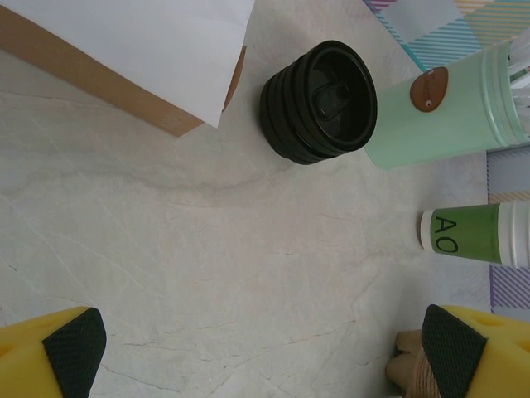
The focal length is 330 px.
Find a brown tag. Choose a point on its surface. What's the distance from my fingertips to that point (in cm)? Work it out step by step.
Where the fingertips would meet: at (263, 323), depth ~ 9.3 cm
Brown tag: at (427, 89), depth ~ 34.8 cm
Forward = object depth - fingertip depth = 34.8 - 9.3 = 25.5 cm
Right of the fingertips ~ 18.0 cm
Down from the fingertips ~ -15.5 cm
Distance = sqrt(forward**2 + right**2 + down**2) = sqrt(25.5**2 + 18.0**2 + (-15.5)**2) = 34.8 cm
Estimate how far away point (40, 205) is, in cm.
18.3
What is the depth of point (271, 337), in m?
0.281
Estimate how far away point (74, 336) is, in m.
0.080
